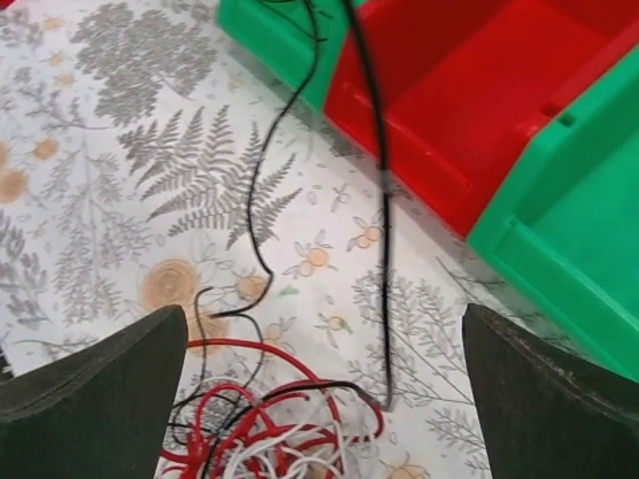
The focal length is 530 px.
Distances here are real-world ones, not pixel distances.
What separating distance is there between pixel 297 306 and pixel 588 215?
171mm

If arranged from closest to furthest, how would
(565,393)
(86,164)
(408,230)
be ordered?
1. (565,393)
2. (408,230)
3. (86,164)

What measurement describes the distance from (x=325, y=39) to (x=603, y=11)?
0.553 feet

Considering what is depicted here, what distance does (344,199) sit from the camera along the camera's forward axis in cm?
33.1

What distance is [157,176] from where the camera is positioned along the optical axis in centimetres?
37.5

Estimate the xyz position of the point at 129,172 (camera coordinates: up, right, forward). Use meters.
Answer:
(0.048, -0.137, 0.384)

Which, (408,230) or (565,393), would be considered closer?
(565,393)

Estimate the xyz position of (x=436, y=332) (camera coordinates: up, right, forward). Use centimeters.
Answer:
(-5.0, 6.4, 28.4)

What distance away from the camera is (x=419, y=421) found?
0.268 m

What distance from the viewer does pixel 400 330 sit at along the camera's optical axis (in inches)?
11.39

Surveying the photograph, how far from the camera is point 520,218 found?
26.2 centimetres

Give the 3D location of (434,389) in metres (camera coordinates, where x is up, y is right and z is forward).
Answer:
(-0.079, 0.060, 0.273)

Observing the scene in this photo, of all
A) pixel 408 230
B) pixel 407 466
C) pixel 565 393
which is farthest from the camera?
pixel 408 230

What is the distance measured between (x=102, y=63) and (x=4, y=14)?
0.149 meters

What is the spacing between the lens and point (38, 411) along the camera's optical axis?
0.247ft

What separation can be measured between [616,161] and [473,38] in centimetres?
12.4

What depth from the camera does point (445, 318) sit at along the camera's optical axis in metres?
0.286

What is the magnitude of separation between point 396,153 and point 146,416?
0.210 meters

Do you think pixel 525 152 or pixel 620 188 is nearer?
pixel 525 152

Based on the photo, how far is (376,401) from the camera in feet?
0.907

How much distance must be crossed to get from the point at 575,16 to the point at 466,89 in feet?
0.273

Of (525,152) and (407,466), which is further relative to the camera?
(407,466)

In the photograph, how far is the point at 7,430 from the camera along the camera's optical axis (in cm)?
6.7
